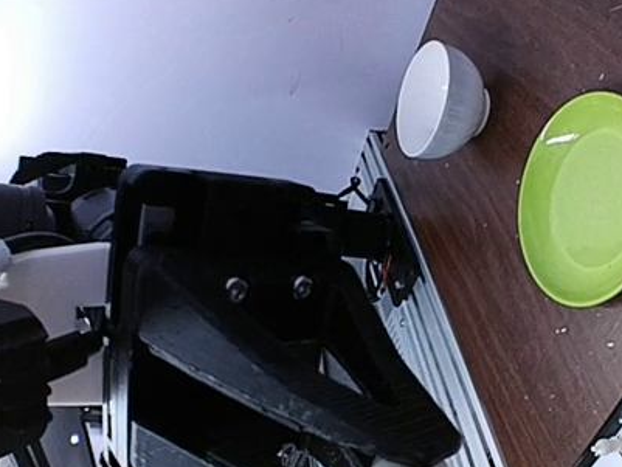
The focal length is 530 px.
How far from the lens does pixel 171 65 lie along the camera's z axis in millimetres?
728

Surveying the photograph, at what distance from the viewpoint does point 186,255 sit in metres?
0.130

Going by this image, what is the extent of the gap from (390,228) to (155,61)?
1.355 feet

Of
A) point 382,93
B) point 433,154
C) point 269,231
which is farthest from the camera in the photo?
point 382,93

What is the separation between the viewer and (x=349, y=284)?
14.7 centimetres

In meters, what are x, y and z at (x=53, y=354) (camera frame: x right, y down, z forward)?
(-0.069, 0.031, 0.127)

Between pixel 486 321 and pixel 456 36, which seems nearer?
pixel 486 321

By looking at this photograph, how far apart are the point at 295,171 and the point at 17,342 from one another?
2.583ft

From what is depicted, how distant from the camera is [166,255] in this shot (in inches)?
4.96

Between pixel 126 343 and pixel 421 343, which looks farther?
pixel 421 343

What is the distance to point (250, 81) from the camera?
2.486 feet

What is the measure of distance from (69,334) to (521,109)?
420 mm

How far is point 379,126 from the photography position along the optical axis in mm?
825

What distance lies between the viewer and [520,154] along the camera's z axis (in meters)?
0.434

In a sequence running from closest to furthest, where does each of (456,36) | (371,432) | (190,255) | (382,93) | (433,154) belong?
(371,432) → (190,255) → (433,154) → (456,36) → (382,93)

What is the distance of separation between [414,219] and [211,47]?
37.5 cm

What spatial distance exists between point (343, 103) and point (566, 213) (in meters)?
0.495

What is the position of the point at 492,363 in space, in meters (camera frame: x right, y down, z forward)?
(0.160, 0.116, 0.439)

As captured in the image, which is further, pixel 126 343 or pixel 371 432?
pixel 126 343

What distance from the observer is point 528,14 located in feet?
1.433

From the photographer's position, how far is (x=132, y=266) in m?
0.128

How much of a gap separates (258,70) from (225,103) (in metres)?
0.075

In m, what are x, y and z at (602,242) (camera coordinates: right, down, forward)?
(0.197, 0.005, 0.319)
